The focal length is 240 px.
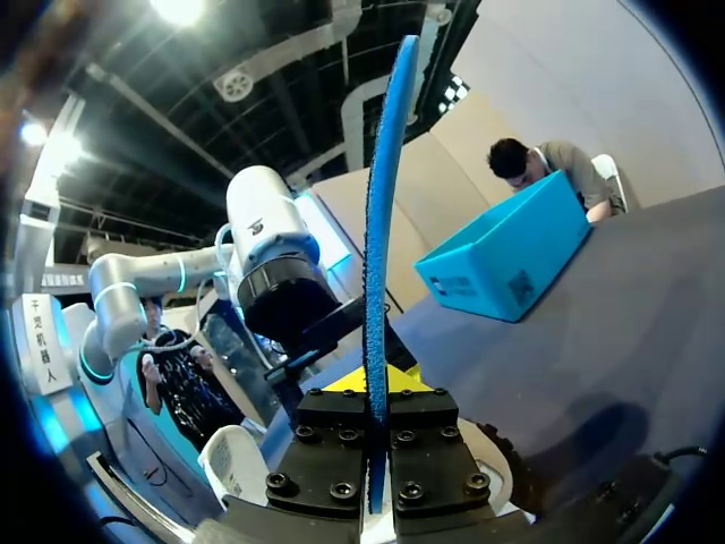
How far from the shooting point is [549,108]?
2.904ft

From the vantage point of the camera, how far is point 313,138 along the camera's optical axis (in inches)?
182.57

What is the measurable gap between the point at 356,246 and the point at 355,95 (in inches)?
155.76

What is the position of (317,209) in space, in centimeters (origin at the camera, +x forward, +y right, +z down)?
(186.7, -50.3, -57.4)

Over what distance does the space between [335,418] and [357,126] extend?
571.1 cm

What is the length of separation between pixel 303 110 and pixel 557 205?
502.1 cm

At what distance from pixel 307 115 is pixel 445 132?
333.4 cm

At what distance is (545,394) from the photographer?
169 mm

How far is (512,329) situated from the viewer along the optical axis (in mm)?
316

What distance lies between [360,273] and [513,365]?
1712mm

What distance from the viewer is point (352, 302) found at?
0.685 ft

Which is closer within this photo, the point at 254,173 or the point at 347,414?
the point at 347,414

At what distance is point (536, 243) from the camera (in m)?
0.33

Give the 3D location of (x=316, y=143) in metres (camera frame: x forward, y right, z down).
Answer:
(4.814, -1.455, -3.166)

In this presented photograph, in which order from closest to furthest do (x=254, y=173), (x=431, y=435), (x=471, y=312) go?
(x=431, y=435)
(x=254, y=173)
(x=471, y=312)

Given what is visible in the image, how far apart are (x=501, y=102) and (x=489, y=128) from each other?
63.7 centimetres

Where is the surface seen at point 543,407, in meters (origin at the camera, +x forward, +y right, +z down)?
(0.159, 0.153, 0.119)

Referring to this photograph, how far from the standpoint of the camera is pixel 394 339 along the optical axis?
197mm

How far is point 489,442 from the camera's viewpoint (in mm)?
97

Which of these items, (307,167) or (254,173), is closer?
(254,173)

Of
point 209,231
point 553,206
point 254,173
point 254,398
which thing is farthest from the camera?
point 209,231

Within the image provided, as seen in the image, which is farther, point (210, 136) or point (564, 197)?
point (210, 136)

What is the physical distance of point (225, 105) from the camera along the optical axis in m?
2.66
